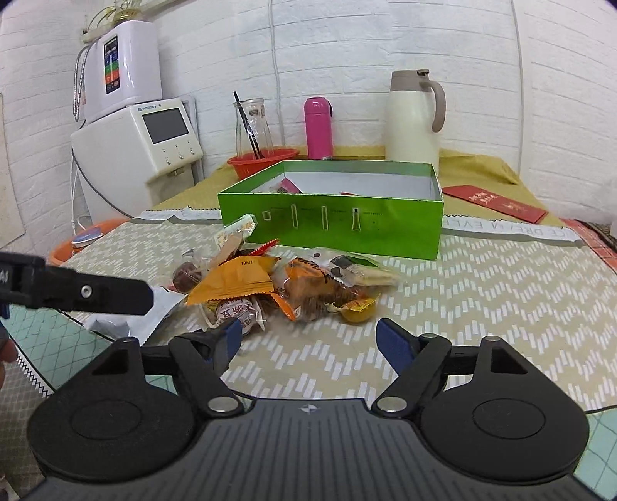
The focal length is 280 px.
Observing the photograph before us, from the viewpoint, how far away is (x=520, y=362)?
63 millimetres

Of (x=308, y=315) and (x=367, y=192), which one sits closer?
(x=308, y=315)

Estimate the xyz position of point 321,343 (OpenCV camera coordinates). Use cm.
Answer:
(0.9, 7.1, 21.2)

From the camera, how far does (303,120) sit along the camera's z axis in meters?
0.728

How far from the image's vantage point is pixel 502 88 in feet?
1.710

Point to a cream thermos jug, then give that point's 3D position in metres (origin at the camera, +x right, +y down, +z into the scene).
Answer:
[415, 117], at (0.226, -0.284, 0.540)

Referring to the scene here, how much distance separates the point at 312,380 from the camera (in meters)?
0.181

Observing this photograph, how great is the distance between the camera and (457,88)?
567mm

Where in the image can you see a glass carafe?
[261, 152]

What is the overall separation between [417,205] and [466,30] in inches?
24.17

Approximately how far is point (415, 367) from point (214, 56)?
0.935 meters

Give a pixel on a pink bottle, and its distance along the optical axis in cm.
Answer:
[317, 127], 64.5 cm

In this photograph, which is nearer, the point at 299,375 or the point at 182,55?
the point at 299,375

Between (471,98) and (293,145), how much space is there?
0.502 m

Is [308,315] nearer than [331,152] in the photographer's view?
Yes

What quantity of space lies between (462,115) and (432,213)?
0.512 m

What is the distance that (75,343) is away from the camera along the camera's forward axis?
210 mm

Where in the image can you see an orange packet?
[235, 283]

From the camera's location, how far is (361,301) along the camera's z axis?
0.224m

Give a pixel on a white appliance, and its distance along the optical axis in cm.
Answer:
(142, 139), 62.7 cm

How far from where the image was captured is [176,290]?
0.272m

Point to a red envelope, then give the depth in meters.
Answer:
[495, 202], 0.450 meters

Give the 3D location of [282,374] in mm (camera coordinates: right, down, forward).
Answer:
(-19, 86, 188)
